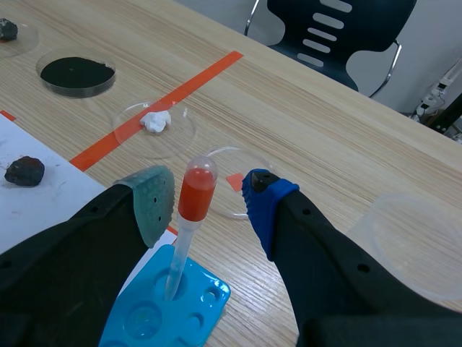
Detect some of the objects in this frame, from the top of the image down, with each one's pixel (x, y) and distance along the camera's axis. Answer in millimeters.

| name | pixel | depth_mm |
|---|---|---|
| black chair | [322, 35] | 1018 |
| clear petri dish | [27, 38] | 378 |
| petri dish with black powder | [75, 72] | 352 |
| white crumpled material | [153, 121] | 314 |
| clear petri dish | [177, 137] | 326 |
| clear petri dish | [233, 163] | 320 |
| black rock | [26, 170] | 244 |
| pipette with red liquid | [200, 178] | 95 |
| red square piece | [235, 181] | 305 |
| white paper sheet | [64, 189] | 256 |
| clear plastic cup | [417, 241] | 307 |
| blue plastic tray | [140, 316] | 147 |

